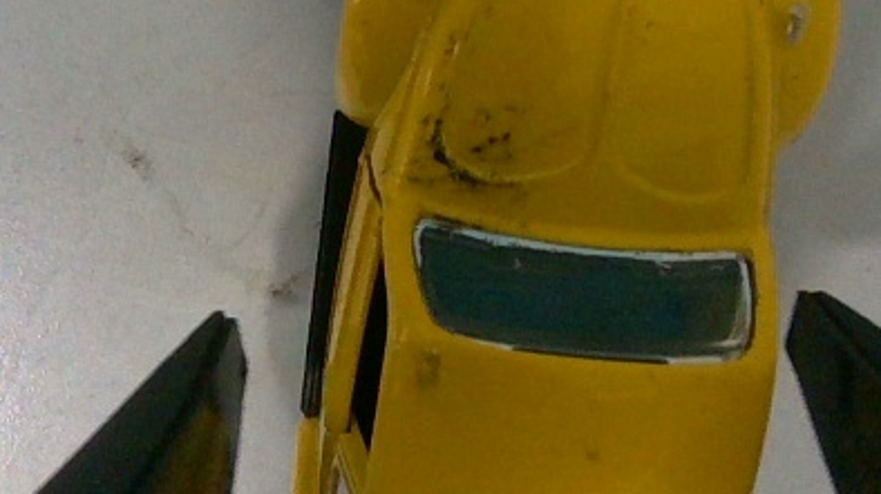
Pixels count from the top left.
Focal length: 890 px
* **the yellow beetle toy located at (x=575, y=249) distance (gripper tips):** 23 millimetres
